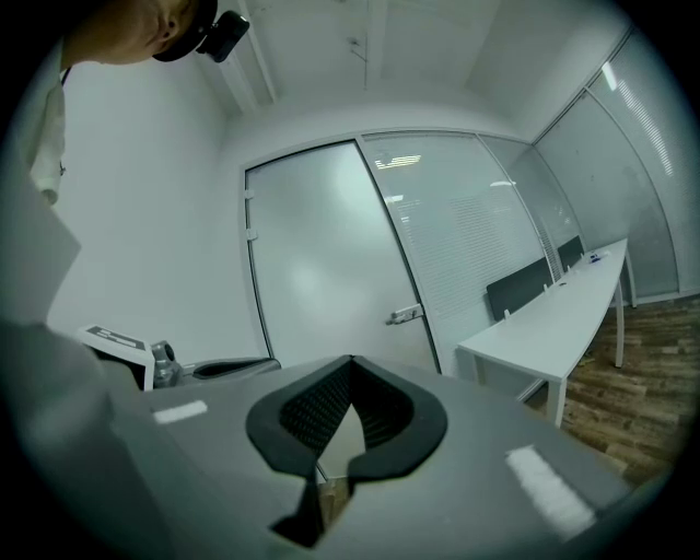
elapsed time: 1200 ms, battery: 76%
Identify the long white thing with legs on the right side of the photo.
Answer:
It is a white table standing along the glass wall.
Any idea how far the spot at column 396, row 235 is from the spot at pixel column 405, row 316? No need to be exact.
Answer:
~46 centimetres
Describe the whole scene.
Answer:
This is a fisheye view of a room with white walls, glass partitions and a frosted door. A long white furnishing with dark upright panels stands on the right over a wood-look floor. A grey surface with a black, open-ended gripper part fills the foreground, and part of a person shows at the upper left.
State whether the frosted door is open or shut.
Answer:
Shut
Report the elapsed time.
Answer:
The elapsed time is 1200 ms.
How far does the camera sit from the spot at pixel column 405, row 316? No need to be exact.
Answer:
~83 centimetres
